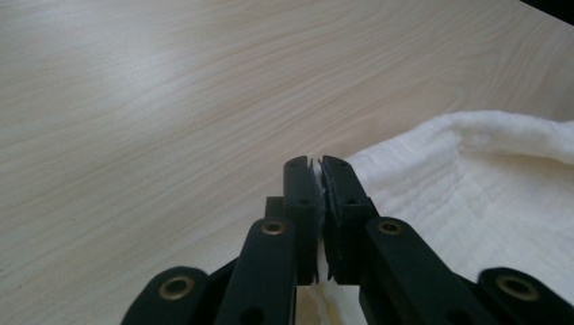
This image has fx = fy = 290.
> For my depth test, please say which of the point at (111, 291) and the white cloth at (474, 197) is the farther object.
The white cloth at (474, 197).
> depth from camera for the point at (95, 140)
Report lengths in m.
Approximately 0.162 metres.
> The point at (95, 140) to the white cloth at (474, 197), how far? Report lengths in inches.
Approximately 8.9 inches.
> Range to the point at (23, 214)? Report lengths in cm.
Approximately 13.2 centimetres.
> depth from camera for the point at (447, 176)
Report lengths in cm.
Approximately 18.4 centimetres.
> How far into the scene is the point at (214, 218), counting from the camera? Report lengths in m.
Approximately 0.146 metres.
